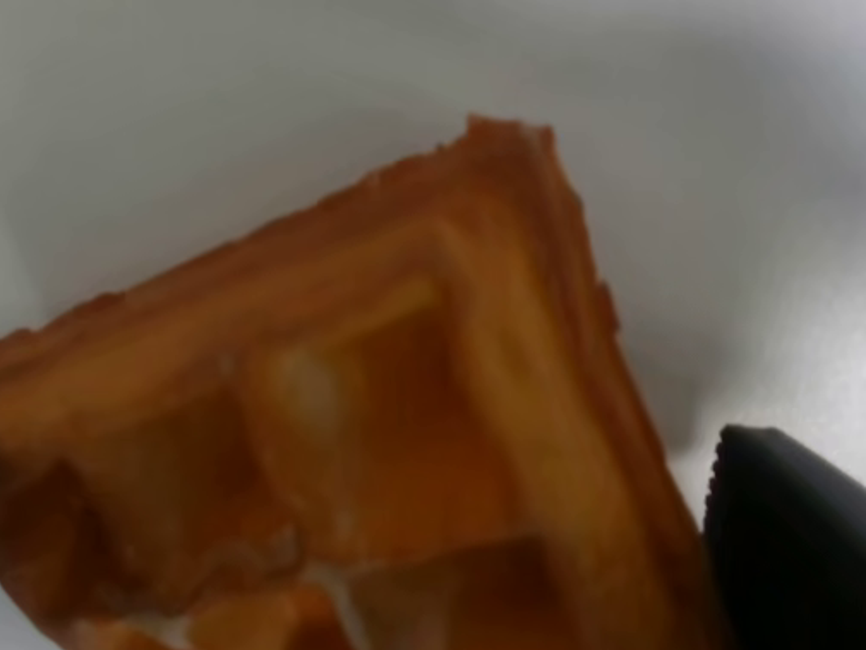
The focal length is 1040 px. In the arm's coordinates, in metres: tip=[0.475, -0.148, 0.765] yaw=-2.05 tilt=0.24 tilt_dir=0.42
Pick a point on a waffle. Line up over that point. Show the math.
Waffle: pixel (352, 400)
Going straight down, the gripper lands at: (342, 505)
Error right in the image ~ 0.002 m
Error up in the image ~ 0.019 m
Image right, in the arm's axes = (cos(yaw), sin(yaw)) = (cos(-2.05), sin(-2.05)) = (-0.461, -0.887)
Image up, in the arm's axes = (-sin(yaw), cos(yaw)) = (0.887, -0.461)
Move = error right * image right + error up * image up = 0.002 * (-0.461, -0.887) + 0.019 * (0.887, -0.461) = (0.016, -0.011) m
Target = tip + move = (0.475, -0.148) + (0.016, -0.011) = (0.491, -0.159) m
Distance to move = sqrt(0.016**2 + (-0.011)**2) = 0.019 m
Already lined up (within 0.02 m)? 0.019 < 0.02, so yes
